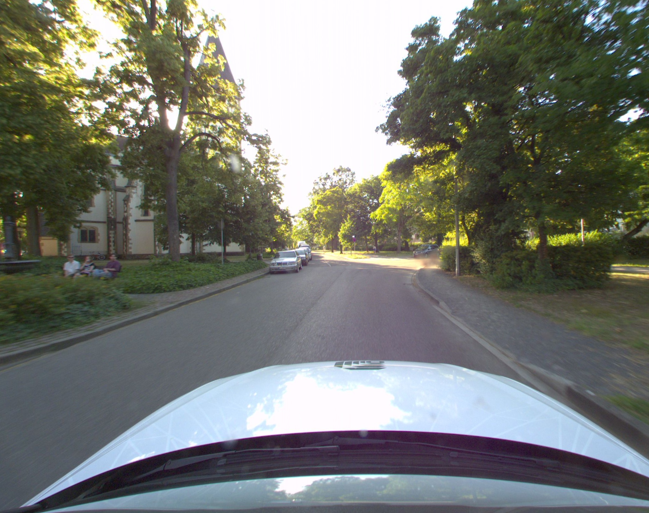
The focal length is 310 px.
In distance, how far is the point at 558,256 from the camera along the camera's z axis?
8.85 m

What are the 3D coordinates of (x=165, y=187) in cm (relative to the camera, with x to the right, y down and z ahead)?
(-743, -329, 1531)

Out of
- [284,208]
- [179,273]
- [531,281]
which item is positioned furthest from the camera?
[284,208]

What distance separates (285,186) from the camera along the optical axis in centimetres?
4183

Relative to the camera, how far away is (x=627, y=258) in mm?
19058

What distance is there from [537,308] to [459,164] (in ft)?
13.6

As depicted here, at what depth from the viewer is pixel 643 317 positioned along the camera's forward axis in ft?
15.7

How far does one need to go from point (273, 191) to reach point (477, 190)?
111ft

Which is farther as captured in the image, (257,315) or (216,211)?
(216,211)

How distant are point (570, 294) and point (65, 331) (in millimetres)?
11042

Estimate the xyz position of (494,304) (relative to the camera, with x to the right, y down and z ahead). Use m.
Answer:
(4.10, 1.14, 7.03)

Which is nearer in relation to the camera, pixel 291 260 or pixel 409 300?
pixel 409 300

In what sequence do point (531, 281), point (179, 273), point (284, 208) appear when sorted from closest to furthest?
point (531, 281), point (179, 273), point (284, 208)

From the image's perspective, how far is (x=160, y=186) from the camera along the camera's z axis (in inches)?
677

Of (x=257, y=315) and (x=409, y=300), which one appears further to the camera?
(x=409, y=300)

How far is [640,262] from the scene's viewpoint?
16.7 m

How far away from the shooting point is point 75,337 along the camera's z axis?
589cm

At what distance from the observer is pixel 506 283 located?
28.0ft

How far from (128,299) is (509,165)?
34.3ft

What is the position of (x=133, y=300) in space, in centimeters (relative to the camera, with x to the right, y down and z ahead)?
(-480, 108, 839)

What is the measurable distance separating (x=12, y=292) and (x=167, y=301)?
3.52 m

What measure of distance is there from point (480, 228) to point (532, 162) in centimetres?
392

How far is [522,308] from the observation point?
6.45 m
